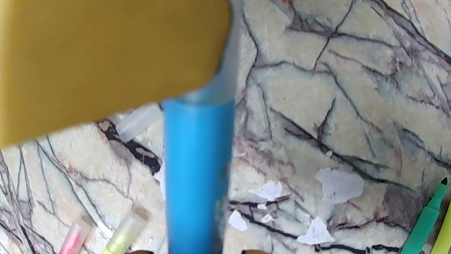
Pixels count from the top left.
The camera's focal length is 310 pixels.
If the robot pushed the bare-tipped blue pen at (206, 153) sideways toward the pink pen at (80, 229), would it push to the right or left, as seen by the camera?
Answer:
left
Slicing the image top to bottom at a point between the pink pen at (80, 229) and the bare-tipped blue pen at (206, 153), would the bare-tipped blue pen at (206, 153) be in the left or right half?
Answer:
right
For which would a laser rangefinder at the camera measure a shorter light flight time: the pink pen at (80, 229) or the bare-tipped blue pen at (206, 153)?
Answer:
the bare-tipped blue pen
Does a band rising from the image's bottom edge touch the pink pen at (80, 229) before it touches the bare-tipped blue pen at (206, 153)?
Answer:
yes
